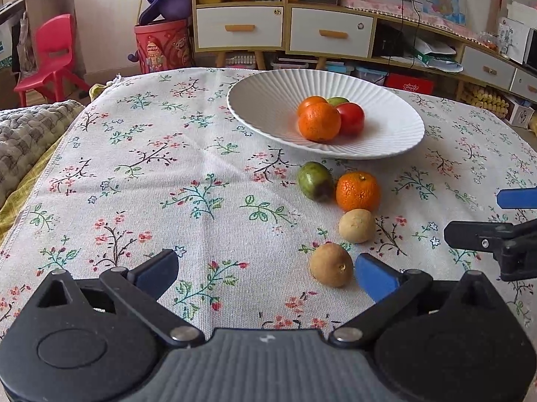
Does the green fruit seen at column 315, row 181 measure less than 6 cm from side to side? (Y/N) Y.
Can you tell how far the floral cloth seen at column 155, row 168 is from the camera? Around 238 mm.
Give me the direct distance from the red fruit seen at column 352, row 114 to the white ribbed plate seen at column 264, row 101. Around 99 mm.
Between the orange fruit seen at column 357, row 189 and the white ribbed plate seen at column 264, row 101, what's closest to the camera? The orange fruit.
